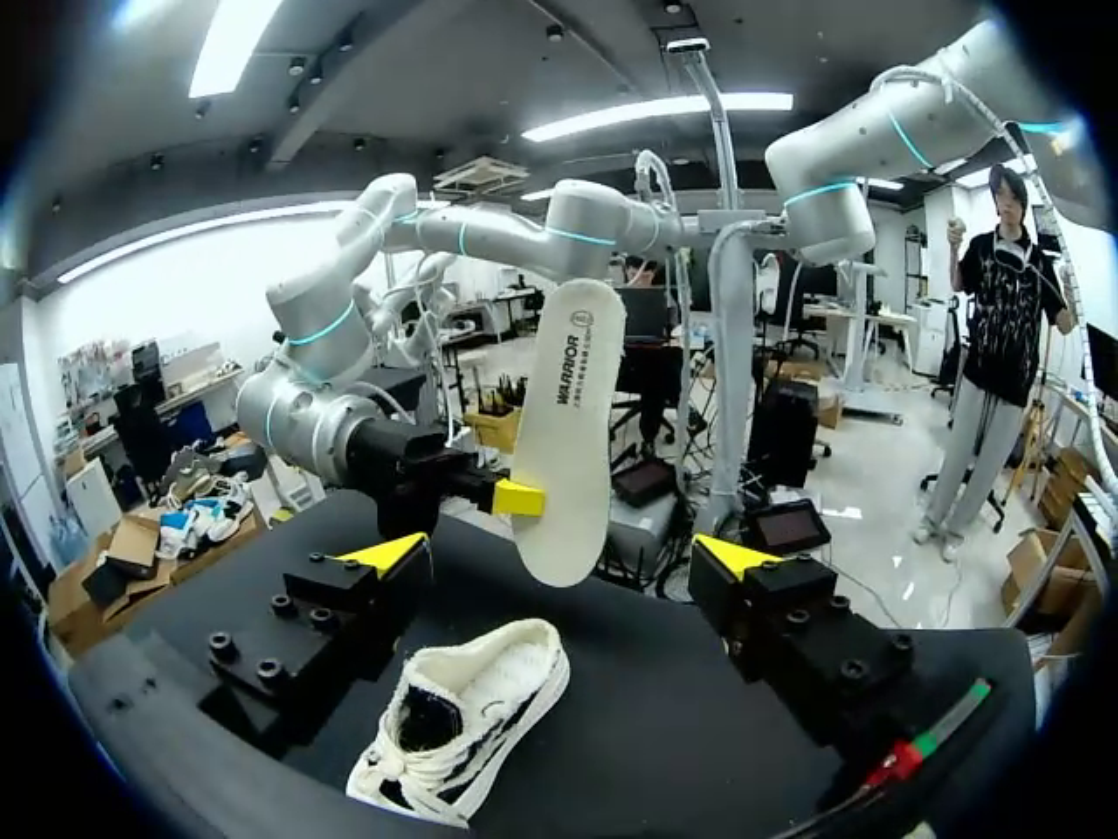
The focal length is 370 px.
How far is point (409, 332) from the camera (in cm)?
200.2
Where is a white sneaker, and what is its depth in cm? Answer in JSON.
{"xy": [451, 707], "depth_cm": 16.5}
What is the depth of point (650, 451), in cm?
208.7
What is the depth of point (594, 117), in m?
2.622
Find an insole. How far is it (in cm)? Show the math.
Position in the image: (561, 458)
Endpoints: (520, 428), (607, 436)
Size in pixels = √((607 − 520)² + (436 − 428)²) = 87 px
Real size ≈ 6.9 cm
Distance from the camera = focal length × real size / size in pixels = 370 × 6.9 / 87 = 29.3 cm
